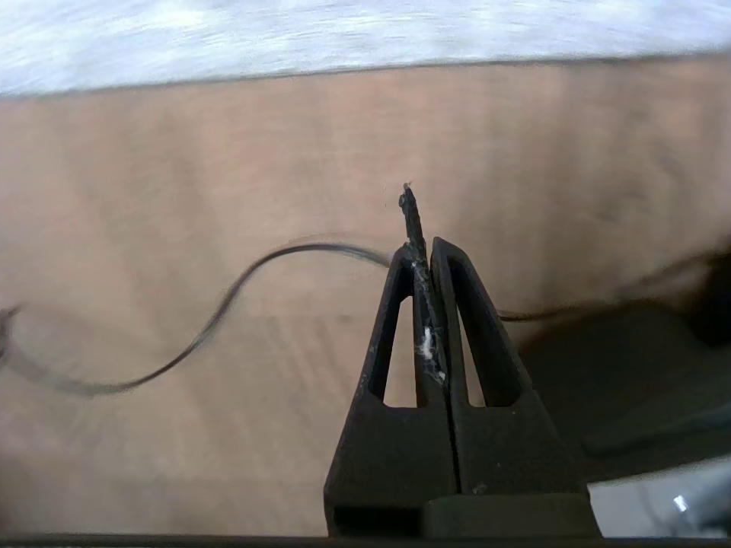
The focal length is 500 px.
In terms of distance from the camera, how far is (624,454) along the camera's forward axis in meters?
0.336

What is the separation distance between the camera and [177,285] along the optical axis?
0.575 metres

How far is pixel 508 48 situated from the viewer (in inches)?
14.64

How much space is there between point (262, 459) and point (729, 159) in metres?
0.734

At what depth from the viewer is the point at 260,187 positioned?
1.582ft

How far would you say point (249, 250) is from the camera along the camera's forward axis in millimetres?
532

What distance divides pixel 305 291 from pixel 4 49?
1.109ft

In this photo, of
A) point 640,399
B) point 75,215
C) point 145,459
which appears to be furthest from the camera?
point 145,459

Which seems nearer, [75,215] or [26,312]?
[75,215]

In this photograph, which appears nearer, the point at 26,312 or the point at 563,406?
the point at 563,406

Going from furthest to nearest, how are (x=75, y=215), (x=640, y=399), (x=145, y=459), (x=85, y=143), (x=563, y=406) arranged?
(x=145, y=459), (x=75, y=215), (x=85, y=143), (x=563, y=406), (x=640, y=399)

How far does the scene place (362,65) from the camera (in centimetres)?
39.5

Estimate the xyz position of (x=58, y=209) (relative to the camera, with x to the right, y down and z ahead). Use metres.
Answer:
(-0.317, -0.066, 0.526)

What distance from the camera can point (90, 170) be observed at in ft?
1.604

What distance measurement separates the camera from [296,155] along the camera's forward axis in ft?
1.500

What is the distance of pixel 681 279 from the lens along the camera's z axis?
51.1cm

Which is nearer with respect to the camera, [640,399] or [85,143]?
[640,399]

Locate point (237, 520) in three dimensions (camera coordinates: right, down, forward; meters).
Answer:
(-0.244, 0.471, 0.945)

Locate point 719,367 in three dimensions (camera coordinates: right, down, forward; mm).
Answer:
(244, 64, 327)

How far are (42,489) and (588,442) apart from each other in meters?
0.978

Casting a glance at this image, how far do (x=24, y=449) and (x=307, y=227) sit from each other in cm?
68.4

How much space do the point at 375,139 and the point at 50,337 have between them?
51.1 cm

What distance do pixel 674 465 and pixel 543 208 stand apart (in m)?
0.248
